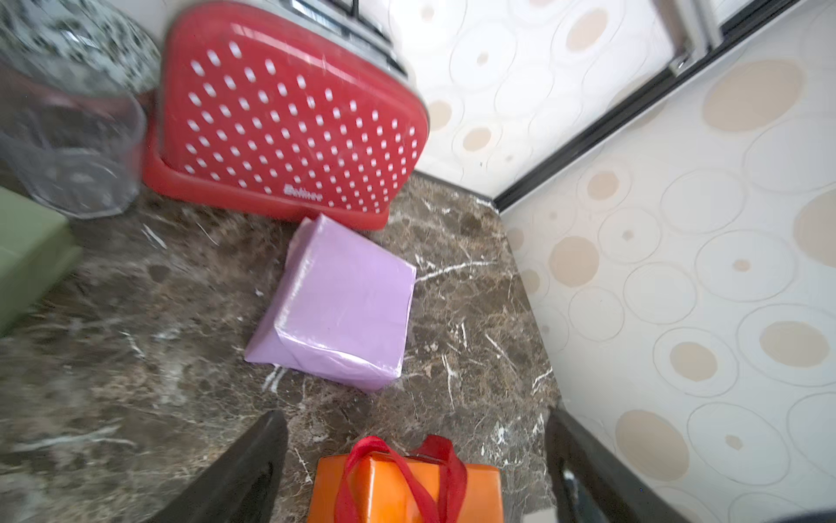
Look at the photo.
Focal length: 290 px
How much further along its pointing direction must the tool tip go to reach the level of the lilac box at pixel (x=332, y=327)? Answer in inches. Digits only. 5.9
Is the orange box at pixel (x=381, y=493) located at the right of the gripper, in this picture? No.
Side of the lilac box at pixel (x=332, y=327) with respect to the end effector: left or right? left
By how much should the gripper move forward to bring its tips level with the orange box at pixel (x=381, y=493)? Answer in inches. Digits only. 2.0
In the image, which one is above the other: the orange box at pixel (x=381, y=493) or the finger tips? The finger tips.
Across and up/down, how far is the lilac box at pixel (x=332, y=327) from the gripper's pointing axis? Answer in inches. left by 2.9, down by 3.3
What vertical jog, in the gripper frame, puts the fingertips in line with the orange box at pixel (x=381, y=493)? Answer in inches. down by 5.5
